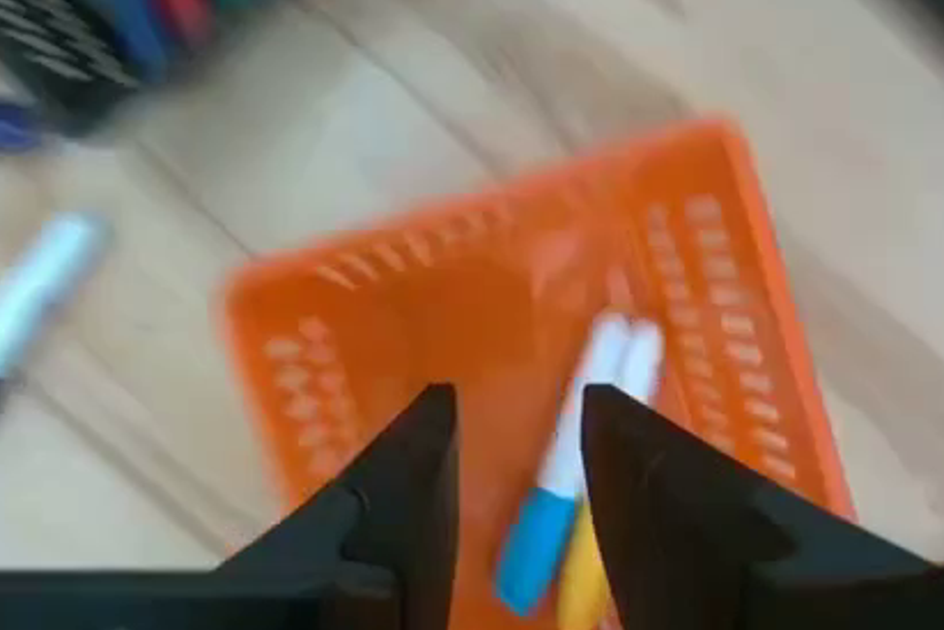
The TCP reaches the blue-capped marker at pixel (559, 488) after a tool-frame translation of 0.020 m right, 0.070 m down and 0.075 m forward.
